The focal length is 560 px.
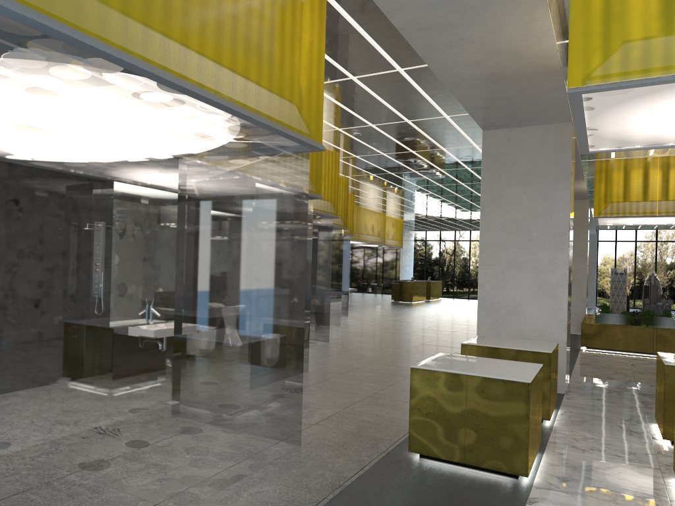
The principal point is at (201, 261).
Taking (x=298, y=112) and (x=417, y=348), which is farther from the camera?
(x=417, y=348)

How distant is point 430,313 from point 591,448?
78.2 feet

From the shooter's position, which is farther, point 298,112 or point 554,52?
point 554,52

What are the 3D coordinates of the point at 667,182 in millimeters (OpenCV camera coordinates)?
(13543, -2285, 16318)

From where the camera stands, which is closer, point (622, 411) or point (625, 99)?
point (625, 99)

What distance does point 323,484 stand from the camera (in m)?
6.04

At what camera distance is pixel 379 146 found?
1635 centimetres

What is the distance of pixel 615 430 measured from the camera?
337 inches

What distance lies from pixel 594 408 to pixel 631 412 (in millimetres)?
549

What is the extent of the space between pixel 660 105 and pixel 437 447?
442cm

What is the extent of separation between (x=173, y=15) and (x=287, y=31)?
2155 mm

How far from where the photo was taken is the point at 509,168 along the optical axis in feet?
38.4

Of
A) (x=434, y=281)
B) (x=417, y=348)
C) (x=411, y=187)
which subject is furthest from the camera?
(x=434, y=281)

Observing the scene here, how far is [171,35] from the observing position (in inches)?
188

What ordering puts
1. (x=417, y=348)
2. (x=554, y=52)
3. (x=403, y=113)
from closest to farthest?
(x=554, y=52) → (x=403, y=113) → (x=417, y=348)

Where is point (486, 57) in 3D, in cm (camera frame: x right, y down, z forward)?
(403, -287, 791)

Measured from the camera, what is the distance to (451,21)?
22.3ft

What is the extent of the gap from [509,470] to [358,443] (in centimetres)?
183

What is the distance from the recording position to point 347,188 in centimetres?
2218

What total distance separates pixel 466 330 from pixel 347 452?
17672 millimetres

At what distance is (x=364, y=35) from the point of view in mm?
8679

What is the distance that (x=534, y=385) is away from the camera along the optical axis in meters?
6.52

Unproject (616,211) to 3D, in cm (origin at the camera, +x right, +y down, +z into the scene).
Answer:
(1257, -150, 1699)
